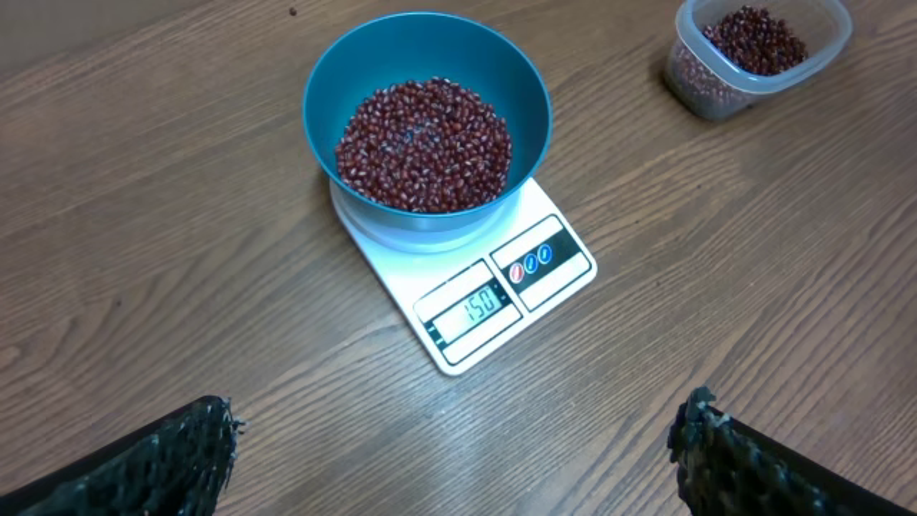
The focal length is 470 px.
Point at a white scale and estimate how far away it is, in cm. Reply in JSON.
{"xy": [476, 280], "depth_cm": 35.6}
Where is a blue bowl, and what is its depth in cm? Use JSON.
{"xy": [411, 45], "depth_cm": 35.5}
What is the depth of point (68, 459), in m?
0.304
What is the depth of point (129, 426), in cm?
31.4
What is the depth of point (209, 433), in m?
0.089
